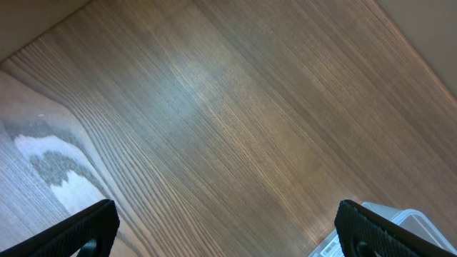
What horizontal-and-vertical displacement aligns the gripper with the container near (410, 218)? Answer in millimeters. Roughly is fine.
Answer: Right 250 millimeters and down 178 millimeters.
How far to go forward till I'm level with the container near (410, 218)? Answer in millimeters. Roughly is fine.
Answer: 160 millimeters.
